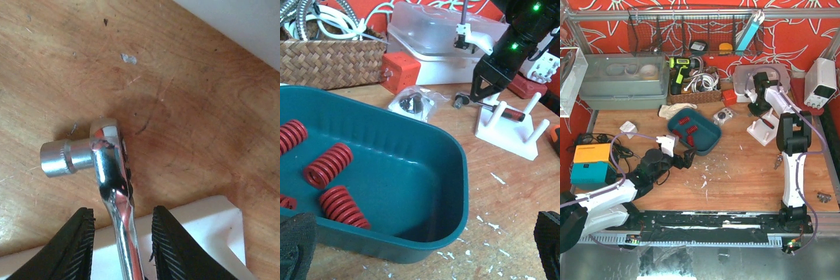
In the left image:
Query: How far does pixel column 13, row 68 lie from the point of view of this shot? Reply in plain English.
Result: Pixel column 13, row 68 has a depth from the camera of 0.097 m.
Query: Please give distance of the ratchet wrench seen at column 110, row 163 from pixel column 74, row 166. Reply in plain English.
Result: From the ratchet wrench seen at column 110, row 163 to pixel column 74, row 166 it is 0.018 m.
Query: How far back from the lens is the ratchet wrench seen at column 110, row 163? Reply in plain English.
Result: The distance from the camera to the ratchet wrench seen at column 110, row 163 is 0.092 m.
Query: What depth would a depth sensor at the camera report for pixel column 248, row 135? Reply in plain English.
Result: The camera sees pixel column 248, row 135 at a depth of 0.134 m.
Query: Can you estimate how far pixel column 13, row 68 is from pixel column 51, row 205? Reply in plain English.
Result: In the real scene, pixel column 51, row 205 and pixel column 13, row 68 are separated by 0.071 m, point to point.
Query: How much distance separates the camera from pixel column 70, row 197? Reply in plain English.
Result: Seen from the camera, pixel column 70, row 197 lies at a depth of 0.118 m.
Query: How far off is pixel column 51, row 205 from whoever took this picture? Reply in plain English.
Result: The camera is separated from pixel column 51, row 205 by 0.117 m.
Query: What distance separates pixel column 90, row 258 from the camera? Reply in plain English.
Result: Pixel column 90, row 258 lies at roughly 0.086 m from the camera.
